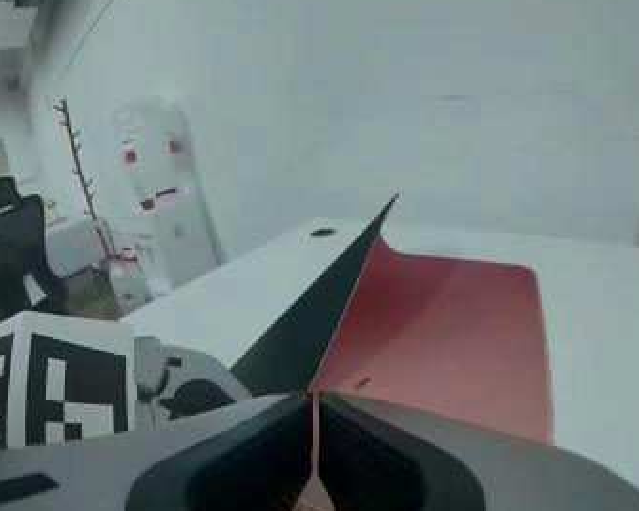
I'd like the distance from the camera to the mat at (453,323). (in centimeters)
It's about 33.7 centimeters away.
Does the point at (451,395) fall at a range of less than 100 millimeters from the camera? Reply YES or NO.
NO
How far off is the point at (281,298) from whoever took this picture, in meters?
Its depth is about 0.460 meters.
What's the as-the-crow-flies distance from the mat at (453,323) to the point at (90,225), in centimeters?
Looks like 256.9 centimeters.
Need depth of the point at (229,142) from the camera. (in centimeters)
Estimated at 106.7 centimeters.
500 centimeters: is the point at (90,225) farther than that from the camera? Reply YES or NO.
NO
